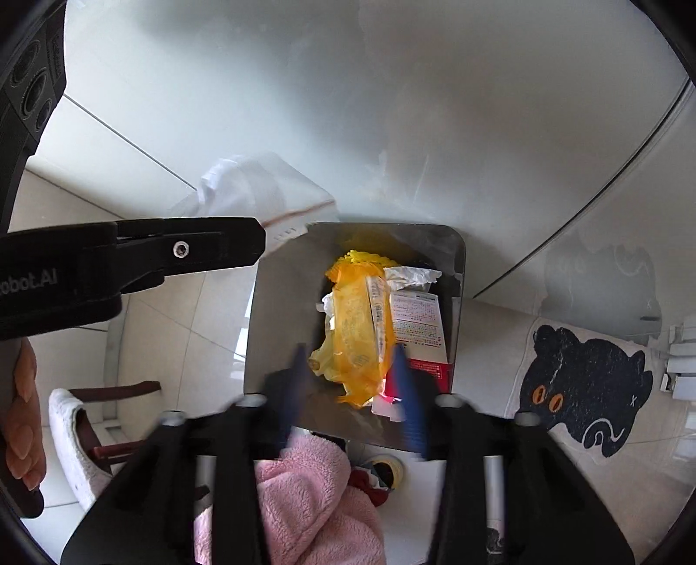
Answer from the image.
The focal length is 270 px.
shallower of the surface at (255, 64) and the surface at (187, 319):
the surface at (255, 64)
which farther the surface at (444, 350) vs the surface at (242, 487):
the surface at (444, 350)
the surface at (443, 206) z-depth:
18.4 cm
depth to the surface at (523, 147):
9.6 cm
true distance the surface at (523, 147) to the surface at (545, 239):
10.8 cm
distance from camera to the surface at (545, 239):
16.8 cm
